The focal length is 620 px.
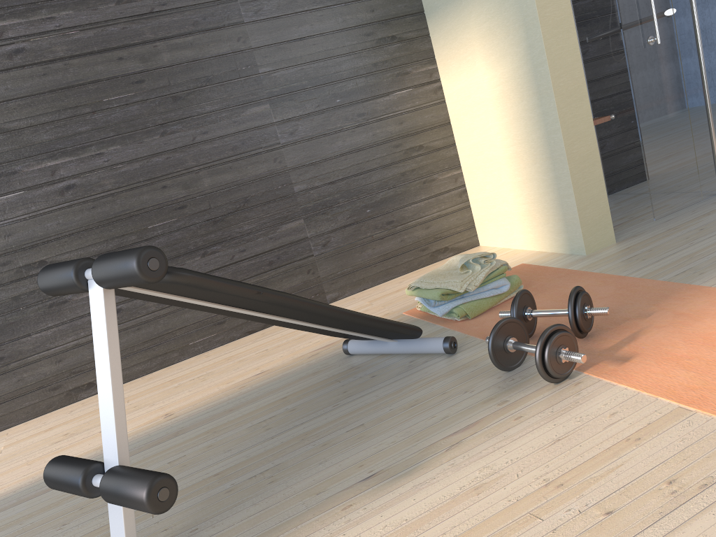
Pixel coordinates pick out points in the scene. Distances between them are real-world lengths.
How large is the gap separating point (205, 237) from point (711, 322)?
7.35 feet

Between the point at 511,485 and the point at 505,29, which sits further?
the point at 505,29

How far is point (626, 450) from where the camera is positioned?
1429 millimetres

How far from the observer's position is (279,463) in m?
1.82

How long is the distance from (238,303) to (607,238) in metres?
2.08

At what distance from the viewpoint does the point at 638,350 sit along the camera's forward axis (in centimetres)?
189

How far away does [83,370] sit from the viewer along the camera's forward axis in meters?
2.95

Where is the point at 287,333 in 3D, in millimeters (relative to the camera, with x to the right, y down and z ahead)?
(-350, 326, 3090)

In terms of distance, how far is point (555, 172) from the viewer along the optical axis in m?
2.99

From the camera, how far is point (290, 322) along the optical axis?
1.97m

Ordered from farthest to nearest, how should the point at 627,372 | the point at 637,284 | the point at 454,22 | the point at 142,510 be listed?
the point at 454,22, the point at 637,284, the point at 627,372, the point at 142,510

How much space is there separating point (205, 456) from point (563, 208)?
6.64 ft

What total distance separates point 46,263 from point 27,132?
1.93 ft

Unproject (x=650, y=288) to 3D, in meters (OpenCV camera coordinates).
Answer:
(1.11, 0.08, 2.35)

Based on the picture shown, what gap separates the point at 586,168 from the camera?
2943 millimetres

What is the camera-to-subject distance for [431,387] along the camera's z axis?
204cm

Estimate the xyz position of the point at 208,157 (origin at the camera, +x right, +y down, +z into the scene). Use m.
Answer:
(-0.74, -0.55, 3.09)

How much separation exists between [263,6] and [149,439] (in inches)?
84.8

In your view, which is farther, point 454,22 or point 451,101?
point 451,101

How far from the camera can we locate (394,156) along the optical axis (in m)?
3.51

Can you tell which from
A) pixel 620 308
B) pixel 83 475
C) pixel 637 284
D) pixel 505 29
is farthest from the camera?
pixel 505 29

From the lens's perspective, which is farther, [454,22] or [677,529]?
[454,22]

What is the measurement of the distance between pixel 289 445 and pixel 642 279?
1537mm
